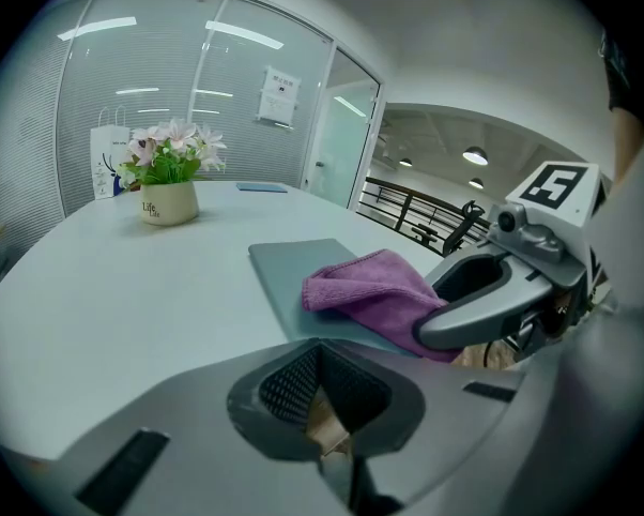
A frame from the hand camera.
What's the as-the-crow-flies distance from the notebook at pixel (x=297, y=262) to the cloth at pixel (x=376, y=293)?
4.6 inches.
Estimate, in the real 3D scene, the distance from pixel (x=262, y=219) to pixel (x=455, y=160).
177.0 inches.
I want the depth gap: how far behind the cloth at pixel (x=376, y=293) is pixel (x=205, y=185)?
19.3 inches.
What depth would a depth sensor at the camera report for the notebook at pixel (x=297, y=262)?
8.0 inches.
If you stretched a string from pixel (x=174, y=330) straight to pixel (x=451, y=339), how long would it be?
8.1 inches.
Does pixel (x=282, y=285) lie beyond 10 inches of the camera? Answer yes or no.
No.
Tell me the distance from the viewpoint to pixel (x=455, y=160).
107.4 inches.
